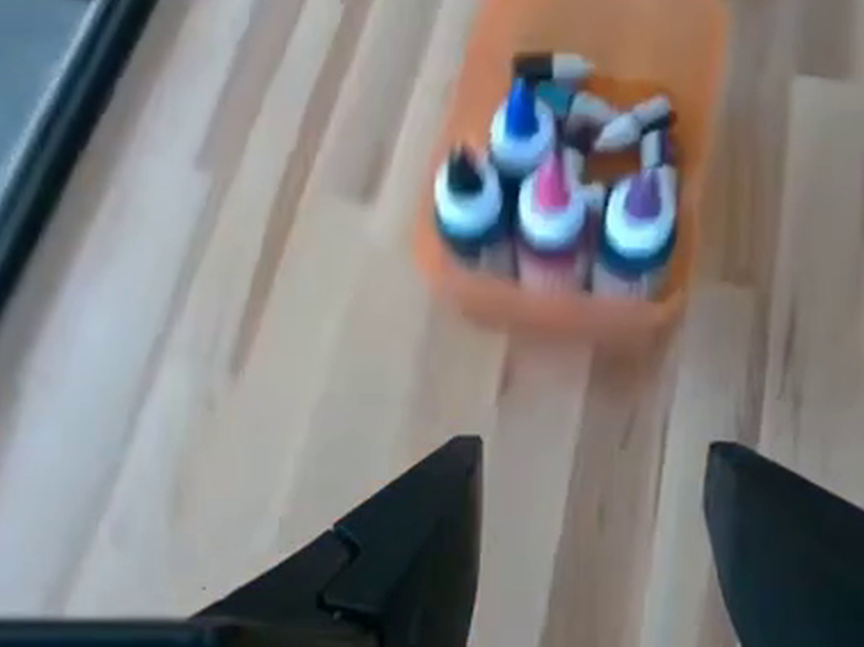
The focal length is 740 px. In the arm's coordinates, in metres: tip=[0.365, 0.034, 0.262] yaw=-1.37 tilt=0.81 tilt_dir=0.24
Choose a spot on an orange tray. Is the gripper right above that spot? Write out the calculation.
Orange tray: at (684, 35)
Spot straight below the gripper: (590, 640)
Gap right in the image ~ 0.069 m
Gap up in the image ~ 0.344 m
Image right, in the arm's axes = (cos(yaw), sin(yaw)) = (cos(-1.37), sin(-1.37)) = (0.199, -0.980)
Image up, in the arm's axes = (-sin(yaw), cos(yaw)) = (0.980, 0.199)
Move = gap right * image right + gap up * image up = 0.069 * (0.199, -0.980) + 0.344 * (0.980, 0.199) = (0.351, 0.001) m
Target = tip + move = (0.365, 0.034) + (0.351, 0.001) = (0.716, 0.035) m
Length of the move = sqrt(0.351**2 + 0.001**2) = 0.351 m
Lined up (within 0.02 m)? 0.351 >= 0.02, so no
